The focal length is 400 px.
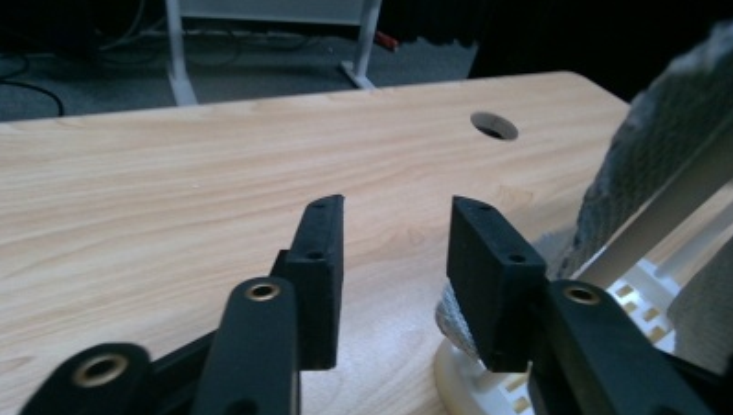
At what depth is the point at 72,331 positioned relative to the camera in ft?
0.569

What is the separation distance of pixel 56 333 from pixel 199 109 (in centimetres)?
19.1

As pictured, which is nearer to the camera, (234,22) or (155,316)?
(155,316)

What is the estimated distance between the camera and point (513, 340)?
0.077 metres

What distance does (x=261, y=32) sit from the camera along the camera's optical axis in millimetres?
1820

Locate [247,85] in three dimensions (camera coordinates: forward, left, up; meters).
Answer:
(1.516, 0.457, 0.468)

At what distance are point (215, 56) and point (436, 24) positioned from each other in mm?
1249

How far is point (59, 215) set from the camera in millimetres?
214

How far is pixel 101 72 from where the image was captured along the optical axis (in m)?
1.374

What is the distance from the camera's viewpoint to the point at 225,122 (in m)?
0.305

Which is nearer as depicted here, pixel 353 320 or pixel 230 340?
pixel 230 340

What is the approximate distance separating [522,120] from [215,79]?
1368 mm

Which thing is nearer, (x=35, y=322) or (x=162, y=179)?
(x=35, y=322)

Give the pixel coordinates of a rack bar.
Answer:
(649, 226)

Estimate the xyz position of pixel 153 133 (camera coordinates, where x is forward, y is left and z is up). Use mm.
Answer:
(278, 151, 53)

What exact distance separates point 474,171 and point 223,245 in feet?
0.680

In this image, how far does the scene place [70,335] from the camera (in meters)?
0.172

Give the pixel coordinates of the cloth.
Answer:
(667, 125)

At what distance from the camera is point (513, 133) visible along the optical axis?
39.3cm
